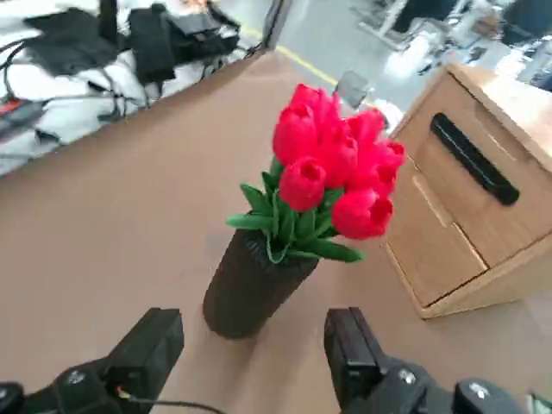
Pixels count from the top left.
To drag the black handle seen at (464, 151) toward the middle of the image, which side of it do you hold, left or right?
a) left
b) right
a
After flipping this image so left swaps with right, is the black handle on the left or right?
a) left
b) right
a
